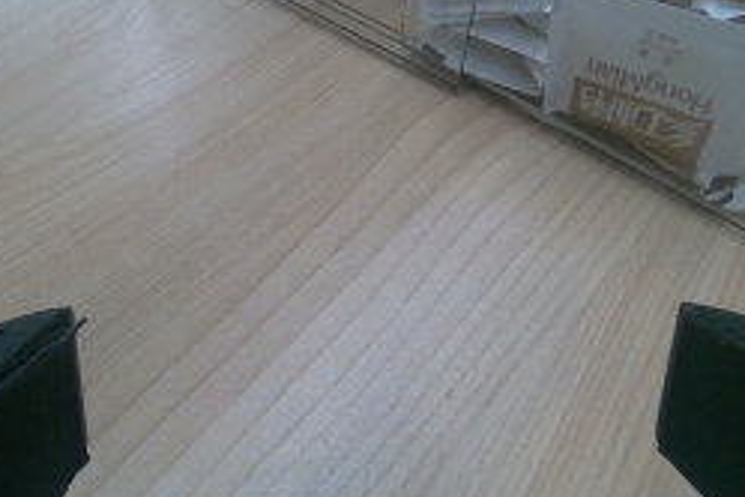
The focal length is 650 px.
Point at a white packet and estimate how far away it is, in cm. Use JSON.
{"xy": [674, 79], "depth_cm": 18.9}
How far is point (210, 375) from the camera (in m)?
0.19
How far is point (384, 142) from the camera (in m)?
0.23
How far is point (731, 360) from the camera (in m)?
0.08
